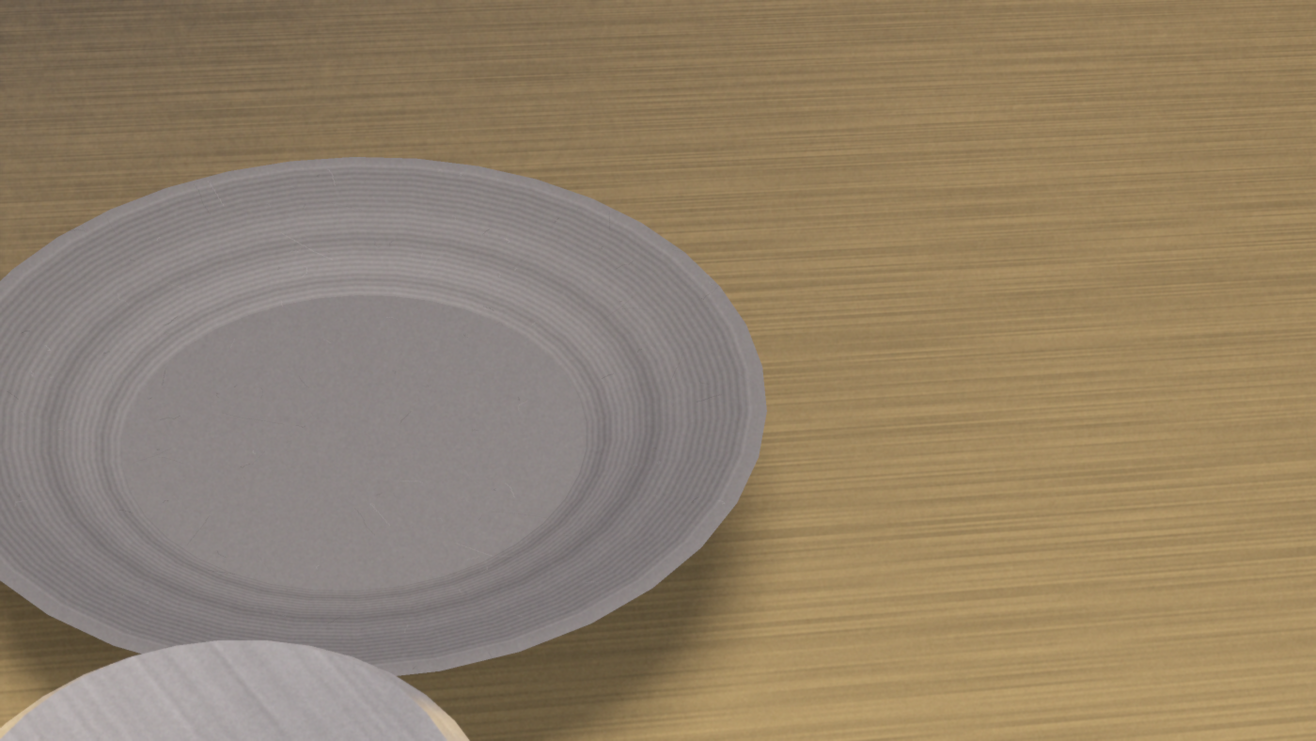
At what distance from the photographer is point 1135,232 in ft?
1.872

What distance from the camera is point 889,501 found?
48.2cm

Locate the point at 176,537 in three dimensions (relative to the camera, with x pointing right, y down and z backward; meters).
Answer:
(-0.101, 0.035, -0.456)

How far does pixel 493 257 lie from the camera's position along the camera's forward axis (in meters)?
0.531

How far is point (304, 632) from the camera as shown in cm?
42.4

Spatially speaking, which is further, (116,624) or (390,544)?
(390,544)

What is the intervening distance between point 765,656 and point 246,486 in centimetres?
11.9

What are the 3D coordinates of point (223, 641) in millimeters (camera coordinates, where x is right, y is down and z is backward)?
(-54, 34, -270)

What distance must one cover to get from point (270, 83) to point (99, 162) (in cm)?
5.8

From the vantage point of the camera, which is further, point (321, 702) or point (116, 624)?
point (116, 624)

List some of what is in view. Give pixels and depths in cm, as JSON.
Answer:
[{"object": "plate", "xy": [364, 413], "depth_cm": 49.1}]

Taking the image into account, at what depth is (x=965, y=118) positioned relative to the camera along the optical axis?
0.612 metres

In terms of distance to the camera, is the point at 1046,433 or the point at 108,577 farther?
the point at 1046,433

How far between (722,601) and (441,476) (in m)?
0.069

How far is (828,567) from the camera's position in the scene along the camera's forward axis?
18.28 inches

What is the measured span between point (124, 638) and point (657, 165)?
0.743 feet

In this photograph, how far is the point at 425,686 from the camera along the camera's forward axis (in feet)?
1.416

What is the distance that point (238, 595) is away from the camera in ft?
1.437
